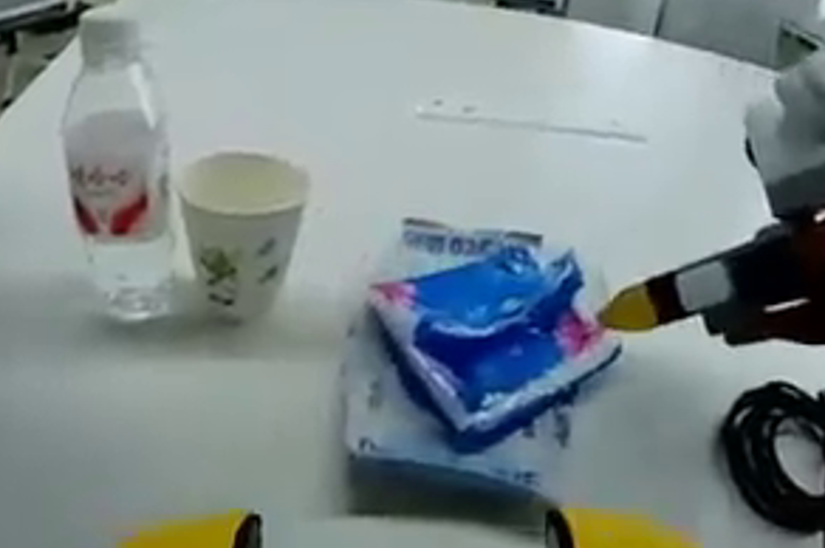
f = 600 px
- the paper cup at x=258, y=224 max extent: 0.092 meters
- the paper cup at x=258, y=224_width: 0.059 meters
- camera range to the paper cup at x=258, y=224: 0.295 meters
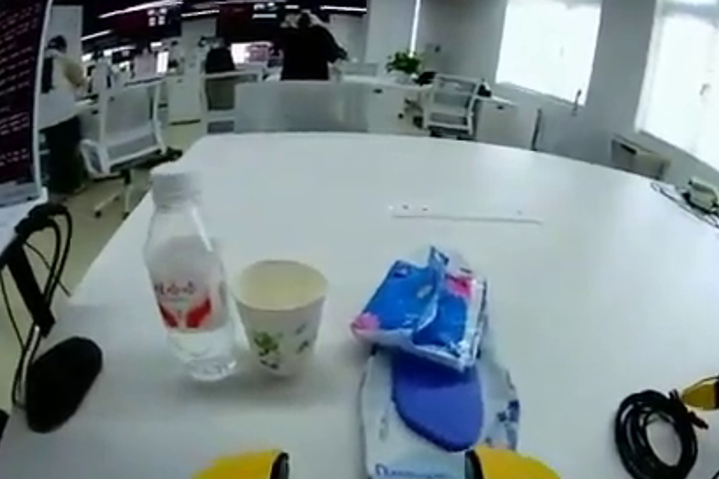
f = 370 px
- the blue tissue pack at x=427, y=307_width: 0.109 meters
- camera range to the paper cup at x=279, y=293: 0.280 meters
